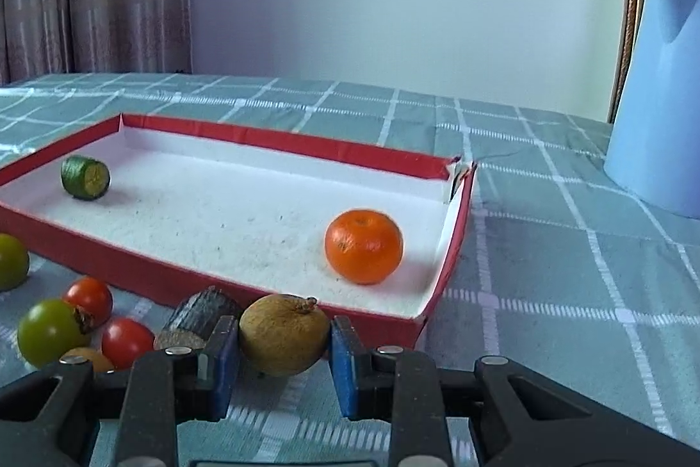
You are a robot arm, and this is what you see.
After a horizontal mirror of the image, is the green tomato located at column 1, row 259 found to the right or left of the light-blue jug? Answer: right
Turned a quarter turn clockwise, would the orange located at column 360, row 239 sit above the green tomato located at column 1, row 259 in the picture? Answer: no
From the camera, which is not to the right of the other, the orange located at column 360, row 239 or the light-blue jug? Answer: the orange
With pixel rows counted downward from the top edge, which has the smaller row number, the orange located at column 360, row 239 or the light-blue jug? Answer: the light-blue jug
